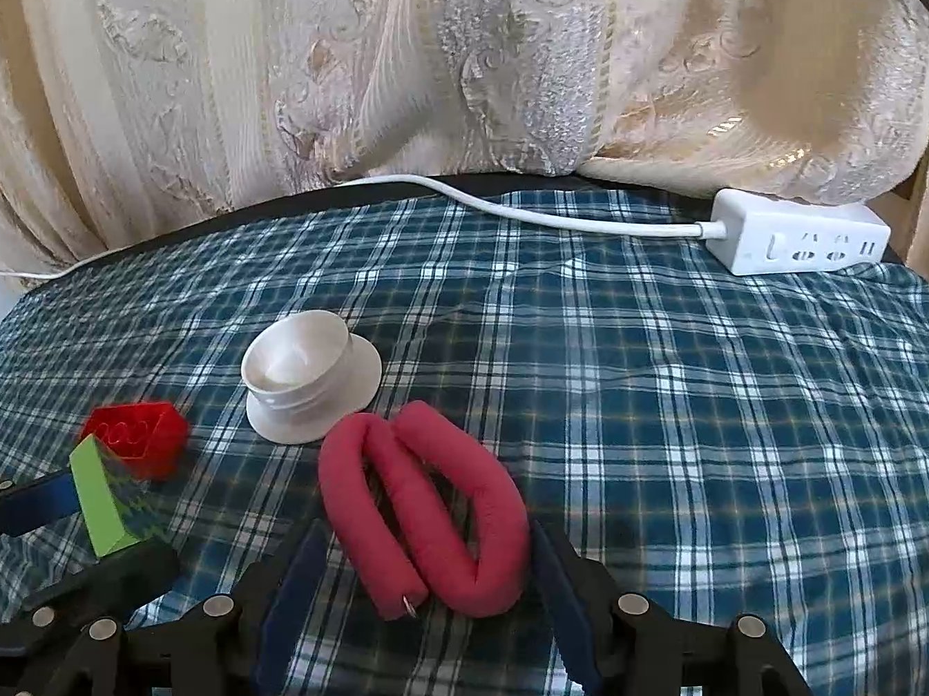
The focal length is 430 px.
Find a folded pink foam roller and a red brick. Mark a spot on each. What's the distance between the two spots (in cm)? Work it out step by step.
Folded pink foam roller: at (426, 498), depth ≈ 12.6 cm
Red brick: at (139, 436), depth ≈ 16.7 cm
Difference across the image ≈ 13.5 cm
Depth difference = 16.7 - 12.6 = 4.1 cm
Total distance = √(difference across the image² + depth difference²) = √(13.5² + 4.1²) = 14.1 cm
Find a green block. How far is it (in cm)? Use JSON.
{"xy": [102, 505], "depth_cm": 10.4}
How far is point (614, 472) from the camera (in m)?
0.14
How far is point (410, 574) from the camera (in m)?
0.11
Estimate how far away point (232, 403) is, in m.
0.19
